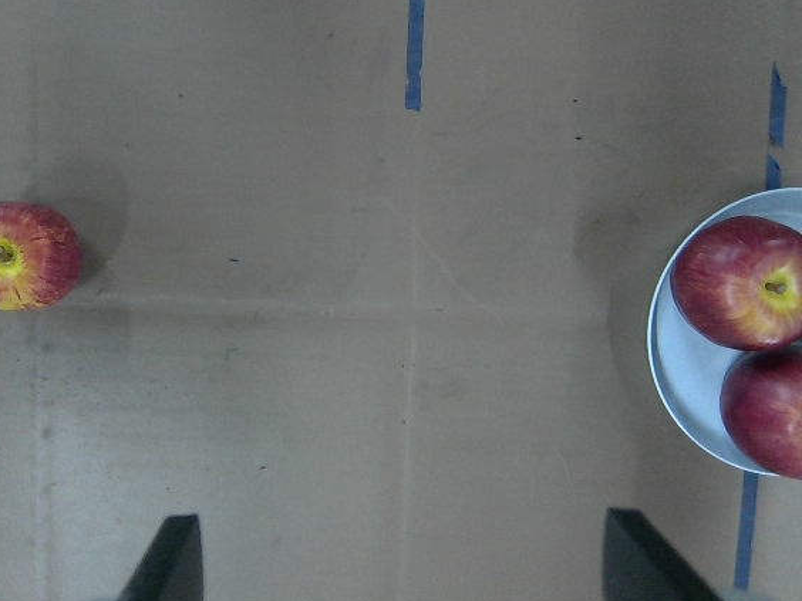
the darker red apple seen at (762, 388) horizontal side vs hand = right
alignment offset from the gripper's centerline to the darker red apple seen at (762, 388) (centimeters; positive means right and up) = [22.9, -2.0]
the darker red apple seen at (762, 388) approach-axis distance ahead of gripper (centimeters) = 22.2
